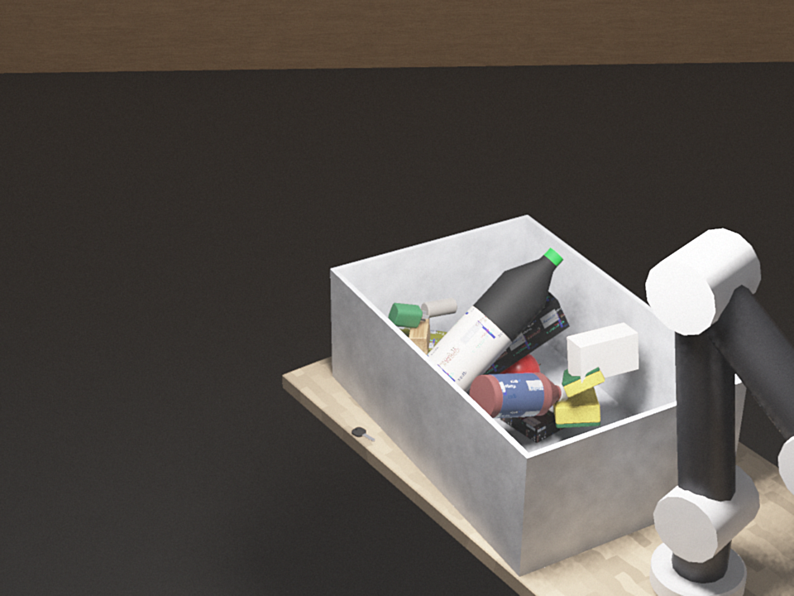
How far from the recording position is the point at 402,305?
255.0 centimetres

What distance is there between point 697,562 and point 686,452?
0.596 feet

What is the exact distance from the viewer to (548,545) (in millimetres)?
2256

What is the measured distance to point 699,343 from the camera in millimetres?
2017

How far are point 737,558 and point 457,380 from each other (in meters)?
0.51

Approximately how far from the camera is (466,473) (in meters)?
2.33

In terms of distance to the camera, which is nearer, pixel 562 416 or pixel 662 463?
pixel 662 463

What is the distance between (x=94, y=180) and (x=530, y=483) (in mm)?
3220

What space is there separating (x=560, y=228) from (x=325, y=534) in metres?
1.63

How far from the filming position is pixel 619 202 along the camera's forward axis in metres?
4.98

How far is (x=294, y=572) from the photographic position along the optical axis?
3442 millimetres

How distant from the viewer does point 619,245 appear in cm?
473.5

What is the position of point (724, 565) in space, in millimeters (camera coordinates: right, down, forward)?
(471, 385, 2195)

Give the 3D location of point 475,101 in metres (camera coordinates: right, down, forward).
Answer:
(0.290, -0.728, 5.657)

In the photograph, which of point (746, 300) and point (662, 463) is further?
point (662, 463)

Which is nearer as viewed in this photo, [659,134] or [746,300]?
[746,300]

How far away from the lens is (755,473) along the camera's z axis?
247.2cm

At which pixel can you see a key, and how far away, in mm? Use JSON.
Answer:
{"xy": [361, 433], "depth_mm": 2551}
